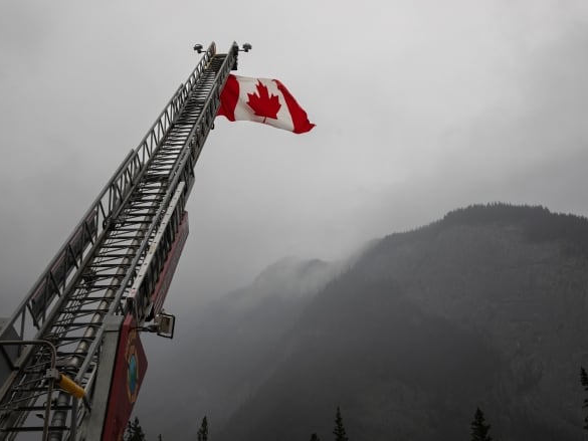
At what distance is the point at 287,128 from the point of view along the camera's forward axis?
2326cm

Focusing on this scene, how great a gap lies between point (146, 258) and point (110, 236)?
7.70 ft

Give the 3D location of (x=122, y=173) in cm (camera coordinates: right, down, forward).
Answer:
(-440, -121, 1477)

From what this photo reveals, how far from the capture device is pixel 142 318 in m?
12.0

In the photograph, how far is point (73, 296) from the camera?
38.4 feet

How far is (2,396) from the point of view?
8644 mm

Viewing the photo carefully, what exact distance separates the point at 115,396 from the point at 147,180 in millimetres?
8188

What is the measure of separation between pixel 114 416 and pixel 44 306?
3542mm

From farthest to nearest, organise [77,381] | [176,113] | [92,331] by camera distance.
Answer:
[176,113]
[92,331]
[77,381]

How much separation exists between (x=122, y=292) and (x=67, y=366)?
5.68 ft

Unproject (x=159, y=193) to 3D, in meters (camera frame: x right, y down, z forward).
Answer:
(-3.48, -0.70, 14.86)

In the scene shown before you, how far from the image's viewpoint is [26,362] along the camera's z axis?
9.33 m

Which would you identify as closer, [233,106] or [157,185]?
[157,185]

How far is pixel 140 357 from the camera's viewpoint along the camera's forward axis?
412 inches

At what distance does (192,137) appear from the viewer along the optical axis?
17289 millimetres

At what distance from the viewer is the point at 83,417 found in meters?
8.50

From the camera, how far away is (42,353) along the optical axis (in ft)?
33.2

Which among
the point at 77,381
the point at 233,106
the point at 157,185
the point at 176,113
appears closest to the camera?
the point at 77,381

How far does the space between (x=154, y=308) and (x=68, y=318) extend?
1835 mm

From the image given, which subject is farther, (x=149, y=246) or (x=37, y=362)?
(x=149, y=246)

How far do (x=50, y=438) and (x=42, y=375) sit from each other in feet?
3.37

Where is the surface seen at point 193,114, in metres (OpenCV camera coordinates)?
(-3.39, -3.60, 19.41)

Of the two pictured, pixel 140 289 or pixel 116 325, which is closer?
pixel 116 325
